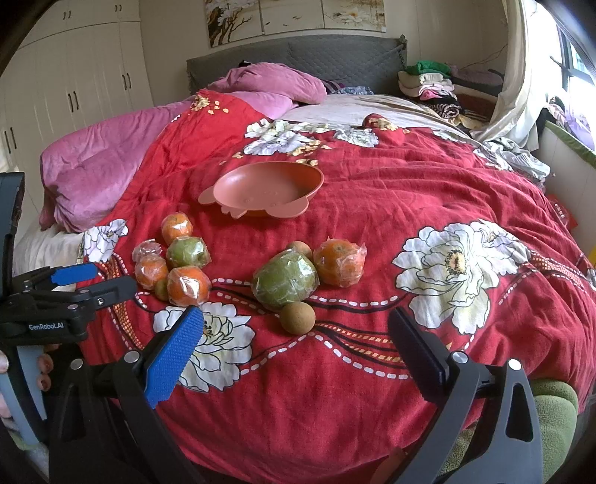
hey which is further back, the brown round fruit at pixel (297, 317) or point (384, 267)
point (384, 267)
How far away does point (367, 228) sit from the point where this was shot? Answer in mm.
227 millimeters
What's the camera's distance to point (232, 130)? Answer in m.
0.528 meters
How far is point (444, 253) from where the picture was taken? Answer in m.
0.179 meters
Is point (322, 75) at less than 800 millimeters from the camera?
no
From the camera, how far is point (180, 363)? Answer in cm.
8.0 centimeters
